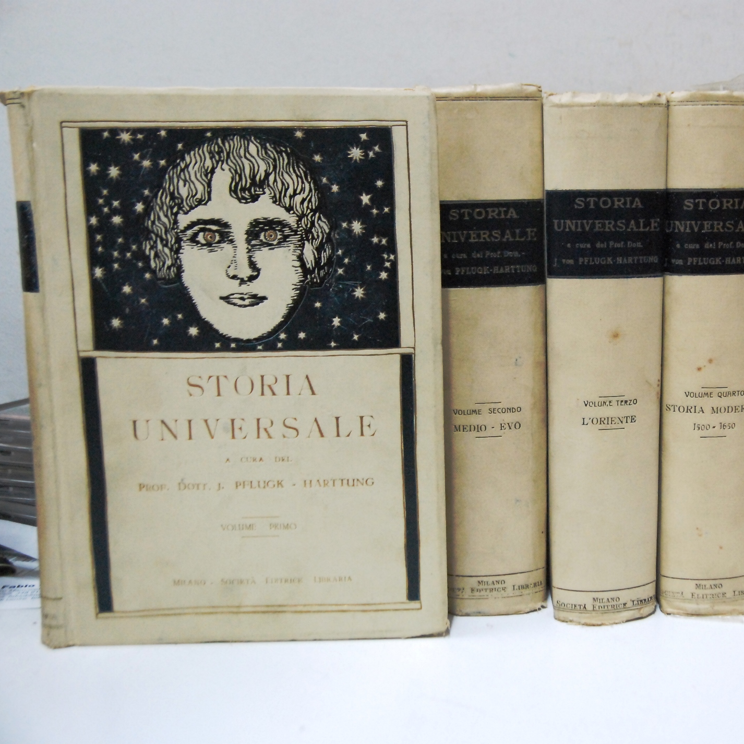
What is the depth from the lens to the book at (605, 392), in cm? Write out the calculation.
Opposite edges: (605, 94), (605, 623)
True span parallel to the image plane ~ 32.2 cm
Apparent span = 623 - 94 = 529 px
Focal length ~ 1200 px
Depth = focal length * true span / apparent span = 1200 * 32.2 / 529 = 73.0 cm
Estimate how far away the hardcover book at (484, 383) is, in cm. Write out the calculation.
Opposite edges: (487, 86), (498, 613)
True span parallel to the image plane ~ 32.6 cm
Apparent span = sqrt((498 - 487)**2 + (613 - 86)**2) = 527 px
Depth = focal length * true span / apparent span = 1200 * 32.6 / 527 = 74.2 cm
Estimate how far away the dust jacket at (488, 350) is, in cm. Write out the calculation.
Opposite edges: (488, 85), (498, 615)
True span parallel to the image plane ~ 32.8 cm
Apparent span = sqrt((498 - 488)**2 + (615 - 85)**2) = 530 px
Depth = focal length * true span / apparent span = 1200 * 32.8 / 530 = 74.3 cm
